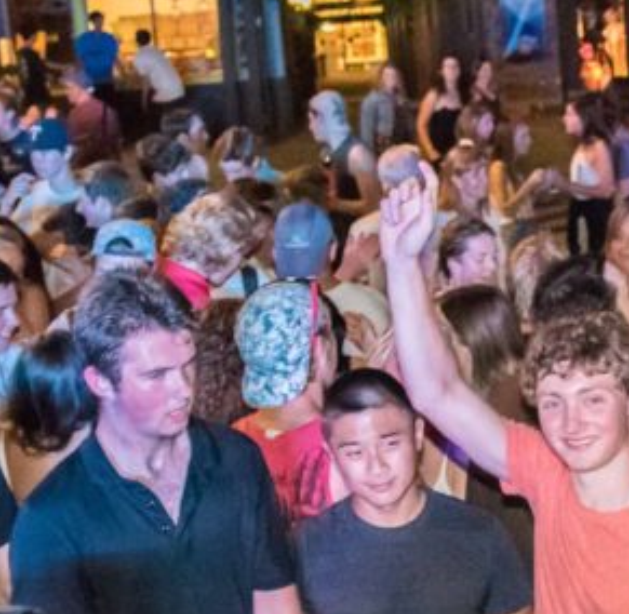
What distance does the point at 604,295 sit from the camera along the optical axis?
4.90 m

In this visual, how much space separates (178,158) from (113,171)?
954 millimetres

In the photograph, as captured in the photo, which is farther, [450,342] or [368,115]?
[368,115]

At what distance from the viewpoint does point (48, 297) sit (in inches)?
254

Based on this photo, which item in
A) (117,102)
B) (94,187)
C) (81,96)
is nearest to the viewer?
(94,187)

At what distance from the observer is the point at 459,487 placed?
4.51 metres

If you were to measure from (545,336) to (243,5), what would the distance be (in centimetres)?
1702

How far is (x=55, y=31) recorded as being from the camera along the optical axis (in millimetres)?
20678

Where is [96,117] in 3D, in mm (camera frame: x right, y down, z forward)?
(-1657, -1435, 11282)

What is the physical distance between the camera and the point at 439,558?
12.1ft

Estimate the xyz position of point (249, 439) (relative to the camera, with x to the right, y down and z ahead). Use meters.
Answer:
(-0.16, 0.34, 3.79)

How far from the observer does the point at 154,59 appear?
1430cm

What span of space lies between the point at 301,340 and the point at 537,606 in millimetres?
1011

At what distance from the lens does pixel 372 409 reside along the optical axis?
3613mm

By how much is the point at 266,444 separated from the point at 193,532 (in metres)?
0.90

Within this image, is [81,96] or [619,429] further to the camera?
[81,96]

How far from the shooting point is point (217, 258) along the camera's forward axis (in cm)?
579

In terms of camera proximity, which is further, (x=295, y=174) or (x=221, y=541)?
(x=295, y=174)

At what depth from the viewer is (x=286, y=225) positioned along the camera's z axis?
5.83 metres

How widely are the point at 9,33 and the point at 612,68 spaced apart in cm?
1050

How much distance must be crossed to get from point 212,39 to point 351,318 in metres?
16.1

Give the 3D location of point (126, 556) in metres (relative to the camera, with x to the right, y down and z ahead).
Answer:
(-0.44, 0.58, 3.47)

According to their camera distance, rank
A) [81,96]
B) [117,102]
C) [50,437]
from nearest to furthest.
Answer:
1. [50,437]
2. [81,96]
3. [117,102]
